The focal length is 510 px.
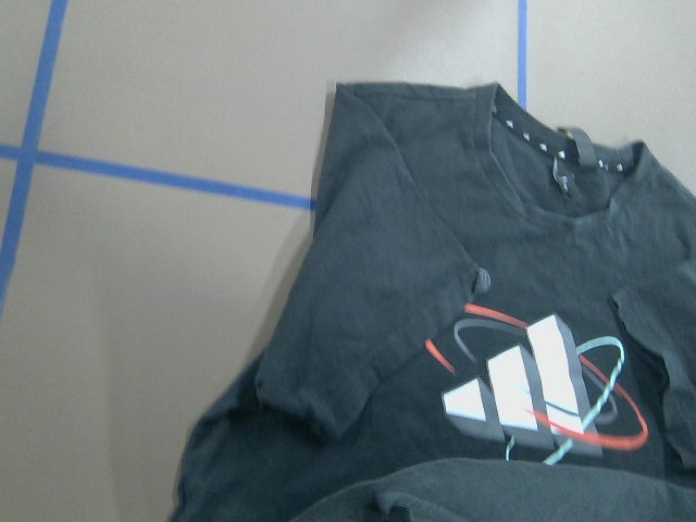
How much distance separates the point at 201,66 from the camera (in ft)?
1.284

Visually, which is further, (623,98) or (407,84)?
(623,98)

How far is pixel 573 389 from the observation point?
0.454 metres

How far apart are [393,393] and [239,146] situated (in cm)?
22.7

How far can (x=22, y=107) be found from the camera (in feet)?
1.136

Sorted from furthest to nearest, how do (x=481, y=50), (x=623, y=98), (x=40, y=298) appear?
(x=623, y=98) → (x=481, y=50) → (x=40, y=298)

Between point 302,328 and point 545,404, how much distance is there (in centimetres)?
22.9

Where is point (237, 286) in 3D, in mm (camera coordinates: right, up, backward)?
(-82, -17, -376)

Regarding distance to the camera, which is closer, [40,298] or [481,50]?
[40,298]

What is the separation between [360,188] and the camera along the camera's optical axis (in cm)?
40.9

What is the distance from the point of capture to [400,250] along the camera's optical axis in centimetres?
41.5

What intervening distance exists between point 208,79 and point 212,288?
0.532 feet

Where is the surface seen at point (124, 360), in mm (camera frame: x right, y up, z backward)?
(-152, -66, -344)

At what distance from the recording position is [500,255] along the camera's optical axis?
448 millimetres

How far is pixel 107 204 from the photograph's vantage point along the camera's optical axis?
0.355 m

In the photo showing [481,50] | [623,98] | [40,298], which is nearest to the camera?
[40,298]

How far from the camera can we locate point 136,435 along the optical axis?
340 millimetres

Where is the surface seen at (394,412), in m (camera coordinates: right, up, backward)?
(0.036, -0.117, -0.398)

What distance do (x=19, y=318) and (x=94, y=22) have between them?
0.219 metres

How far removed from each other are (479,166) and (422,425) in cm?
22.9

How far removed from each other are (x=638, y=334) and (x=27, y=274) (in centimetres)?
51.4

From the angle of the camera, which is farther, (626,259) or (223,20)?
(626,259)

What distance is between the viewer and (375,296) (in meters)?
0.401
